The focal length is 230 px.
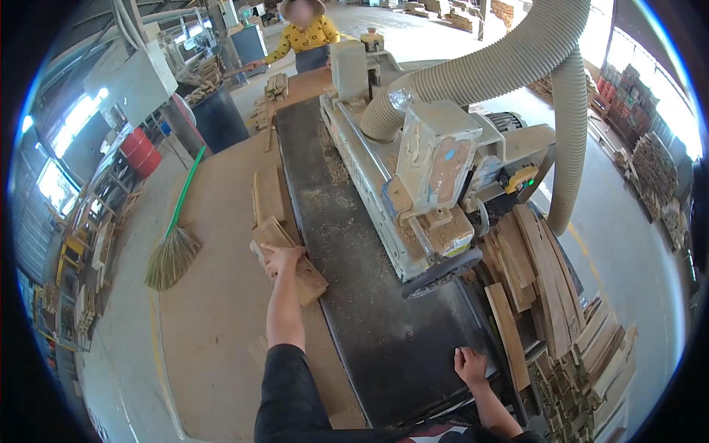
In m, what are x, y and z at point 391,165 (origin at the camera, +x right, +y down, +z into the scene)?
(0.093, -0.150, 0.667)

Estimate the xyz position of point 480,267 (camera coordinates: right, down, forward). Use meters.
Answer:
(0.373, 0.162, 0.624)

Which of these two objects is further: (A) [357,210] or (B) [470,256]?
(A) [357,210]

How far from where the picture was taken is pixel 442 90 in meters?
0.461

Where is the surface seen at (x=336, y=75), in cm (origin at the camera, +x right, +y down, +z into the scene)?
(-9.3, -54.3, 75.4)

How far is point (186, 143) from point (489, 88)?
1.778m

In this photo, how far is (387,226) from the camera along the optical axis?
0.593m

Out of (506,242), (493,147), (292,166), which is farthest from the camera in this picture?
(292,166)

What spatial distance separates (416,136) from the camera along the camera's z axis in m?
0.397

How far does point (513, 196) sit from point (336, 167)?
75.1 cm

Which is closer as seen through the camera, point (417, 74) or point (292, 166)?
point (417, 74)

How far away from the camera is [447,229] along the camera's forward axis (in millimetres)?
549

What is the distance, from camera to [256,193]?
0.900 metres

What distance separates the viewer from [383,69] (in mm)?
825

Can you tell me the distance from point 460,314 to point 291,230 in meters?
0.635

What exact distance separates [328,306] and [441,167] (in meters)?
0.495

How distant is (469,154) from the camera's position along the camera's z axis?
407mm

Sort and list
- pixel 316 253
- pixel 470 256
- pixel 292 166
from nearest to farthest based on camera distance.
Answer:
pixel 470 256 → pixel 316 253 → pixel 292 166

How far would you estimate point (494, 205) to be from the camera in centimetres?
76.0

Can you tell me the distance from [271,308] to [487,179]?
69.4 cm

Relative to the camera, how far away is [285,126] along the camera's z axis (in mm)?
1169

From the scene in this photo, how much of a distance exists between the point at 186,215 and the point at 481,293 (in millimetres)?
1290

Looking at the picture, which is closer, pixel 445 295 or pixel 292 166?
pixel 445 295
